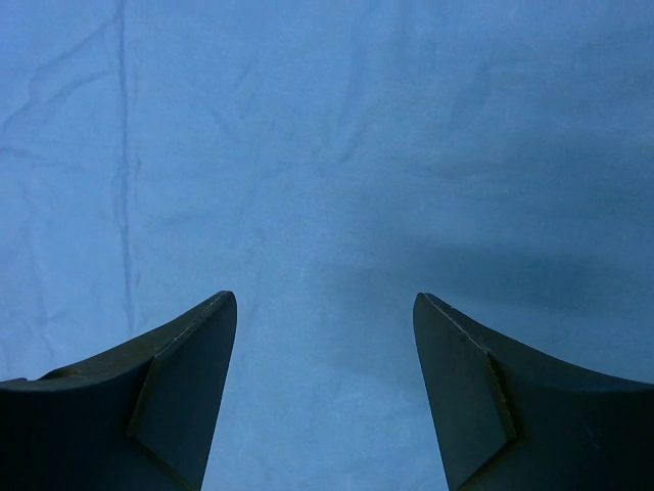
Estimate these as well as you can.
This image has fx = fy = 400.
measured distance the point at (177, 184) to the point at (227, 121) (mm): 52
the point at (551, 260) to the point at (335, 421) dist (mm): 151
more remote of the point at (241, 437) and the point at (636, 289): point at (241, 437)
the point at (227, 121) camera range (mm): 227
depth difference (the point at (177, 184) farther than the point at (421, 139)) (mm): 52
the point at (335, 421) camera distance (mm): 242
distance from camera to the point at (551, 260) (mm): 185
